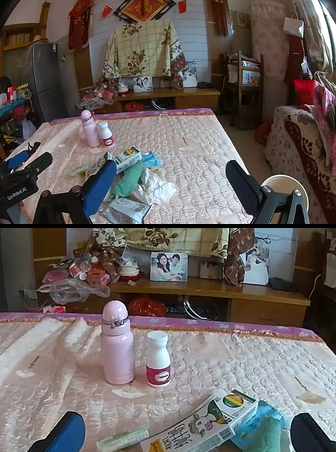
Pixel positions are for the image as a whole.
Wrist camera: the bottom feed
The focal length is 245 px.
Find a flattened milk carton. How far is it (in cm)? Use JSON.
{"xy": [199, 431], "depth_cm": 29.6}
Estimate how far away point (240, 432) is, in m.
0.353
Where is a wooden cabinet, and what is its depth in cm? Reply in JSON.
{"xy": [211, 292], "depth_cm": 149.9}
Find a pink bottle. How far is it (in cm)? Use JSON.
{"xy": [117, 343], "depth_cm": 45.0}
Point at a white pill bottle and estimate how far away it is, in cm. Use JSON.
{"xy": [158, 359], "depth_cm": 46.6}
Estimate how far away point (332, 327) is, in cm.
141.7
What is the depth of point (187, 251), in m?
1.573
